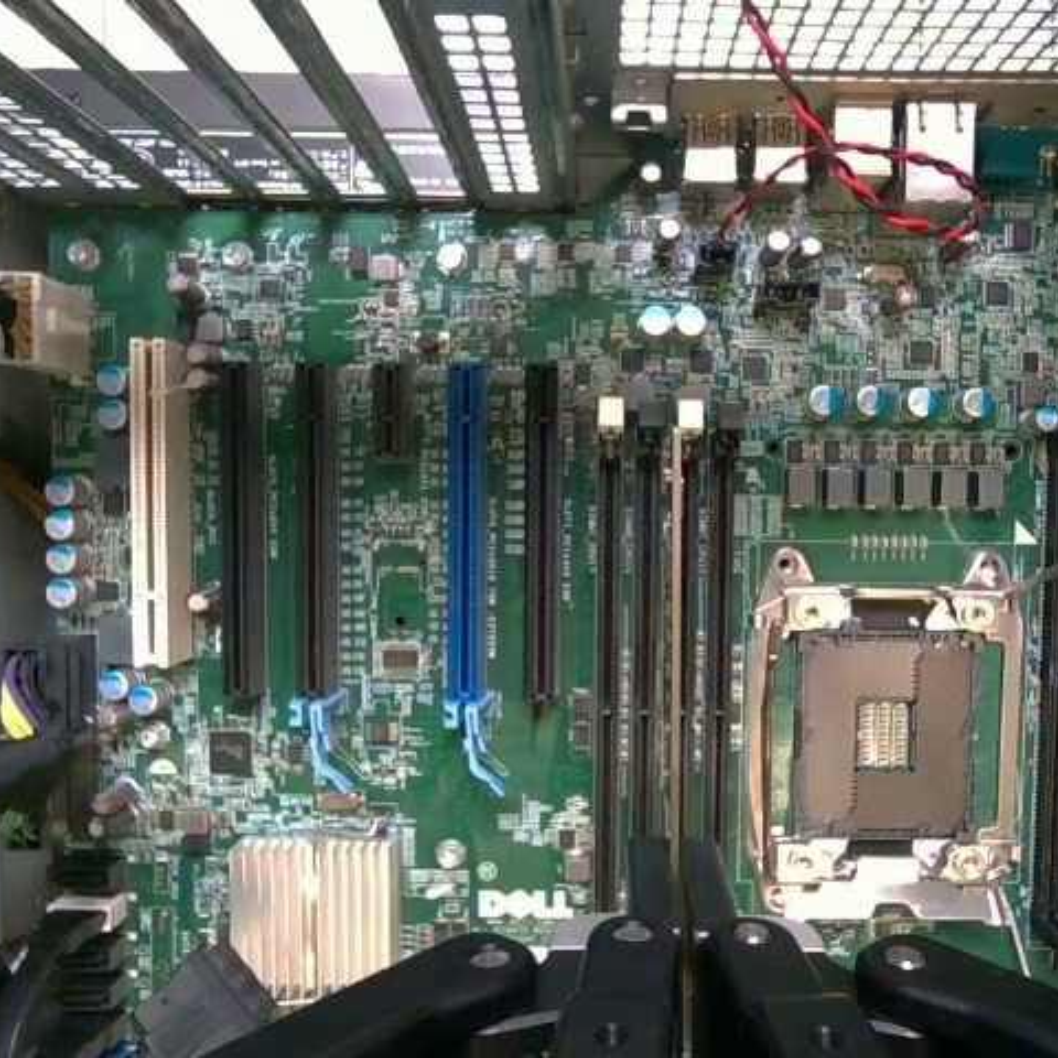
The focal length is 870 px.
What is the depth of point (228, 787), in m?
0.243
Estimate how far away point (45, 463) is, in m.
0.237
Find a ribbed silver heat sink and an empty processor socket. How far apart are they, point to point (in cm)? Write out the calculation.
Ribbed silver heat sink: at (314, 904), depth ≈ 23.9 cm
Empty processor socket: at (887, 739), depth ≈ 24.4 cm
Difference across the image ≈ 16.6 cm
Depth difference = 24.4 − 23.9 = 0.5 cm
Total distance = √(difference across the image² + depth difference²) = √(16.6² + 0.5²) = 16.6 cm
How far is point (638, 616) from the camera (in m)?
0.241
